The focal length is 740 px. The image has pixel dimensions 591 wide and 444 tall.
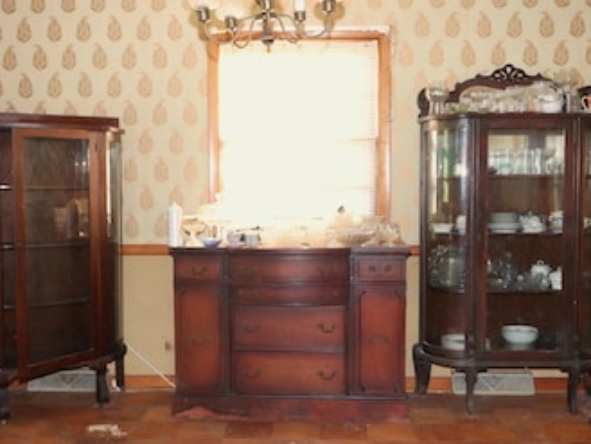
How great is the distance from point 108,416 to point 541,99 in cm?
303

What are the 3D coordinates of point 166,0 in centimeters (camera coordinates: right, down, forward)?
(-82, -139, 468)

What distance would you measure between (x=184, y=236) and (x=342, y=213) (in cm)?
96

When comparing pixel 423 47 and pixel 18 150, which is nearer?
pixel 18 150

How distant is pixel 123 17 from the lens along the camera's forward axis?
4702mm

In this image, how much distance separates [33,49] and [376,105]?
2214 mm

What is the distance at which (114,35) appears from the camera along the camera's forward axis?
15.5ft

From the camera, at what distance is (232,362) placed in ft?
13.7

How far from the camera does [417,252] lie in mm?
4678

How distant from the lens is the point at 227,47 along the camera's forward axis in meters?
4.71

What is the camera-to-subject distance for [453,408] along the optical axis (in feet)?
14.2

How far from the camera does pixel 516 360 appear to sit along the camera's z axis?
165 inches

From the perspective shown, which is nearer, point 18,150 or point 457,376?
point 18,150

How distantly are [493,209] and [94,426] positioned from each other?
98.8 inches

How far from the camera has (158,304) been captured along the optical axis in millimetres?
4771

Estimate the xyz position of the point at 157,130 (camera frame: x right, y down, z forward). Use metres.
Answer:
(-0.88, -0.58, 4.73)

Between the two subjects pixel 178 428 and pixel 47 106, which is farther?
pixel 47 106

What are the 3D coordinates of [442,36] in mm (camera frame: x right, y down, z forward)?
(922, -1158, 4656)

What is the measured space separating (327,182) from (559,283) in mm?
1508

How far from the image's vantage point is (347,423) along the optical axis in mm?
4058

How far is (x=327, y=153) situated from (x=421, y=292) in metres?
1.04
